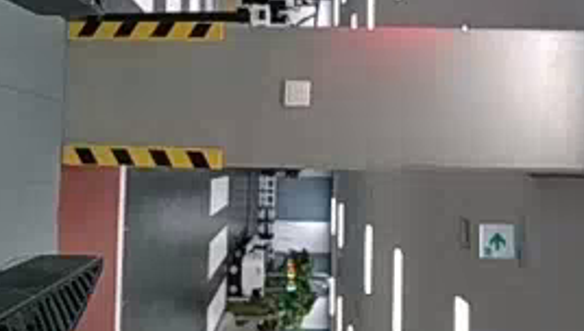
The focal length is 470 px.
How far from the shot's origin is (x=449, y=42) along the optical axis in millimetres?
2211

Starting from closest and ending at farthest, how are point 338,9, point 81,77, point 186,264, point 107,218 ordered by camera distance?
1. point 81,77
2. point 107,218
3. point 186,264
4. point 338,9

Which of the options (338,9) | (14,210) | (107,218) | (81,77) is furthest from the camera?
(338,9)

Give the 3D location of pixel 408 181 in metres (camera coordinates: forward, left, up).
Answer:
(5.347, -1.292, -0.174)

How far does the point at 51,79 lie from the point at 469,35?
1936 millimetres

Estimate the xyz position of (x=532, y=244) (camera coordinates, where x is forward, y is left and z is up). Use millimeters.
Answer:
(2925, -1444, -474)

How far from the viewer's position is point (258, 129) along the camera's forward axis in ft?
7.228

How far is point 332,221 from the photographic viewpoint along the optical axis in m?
7.945

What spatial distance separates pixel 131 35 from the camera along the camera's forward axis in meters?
2.212

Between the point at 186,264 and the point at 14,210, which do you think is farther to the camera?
the point at 186,264

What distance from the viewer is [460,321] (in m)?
3.873

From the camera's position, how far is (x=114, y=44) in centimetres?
220.6

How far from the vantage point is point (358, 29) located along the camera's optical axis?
7.274 ft

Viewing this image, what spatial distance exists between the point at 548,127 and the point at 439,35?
0.649m

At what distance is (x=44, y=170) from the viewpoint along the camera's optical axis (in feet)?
6.642

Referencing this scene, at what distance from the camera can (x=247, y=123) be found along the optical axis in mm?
2204

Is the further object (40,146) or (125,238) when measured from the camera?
(125,238)

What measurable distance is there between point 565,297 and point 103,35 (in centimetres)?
274.9

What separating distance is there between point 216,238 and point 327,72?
12.796 ft

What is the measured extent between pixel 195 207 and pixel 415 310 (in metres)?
2.542

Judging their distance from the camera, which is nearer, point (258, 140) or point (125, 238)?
point (258, 140)

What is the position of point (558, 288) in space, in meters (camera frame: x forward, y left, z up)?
(2.671, -1.452, -0.668)

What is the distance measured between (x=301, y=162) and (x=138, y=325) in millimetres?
1935
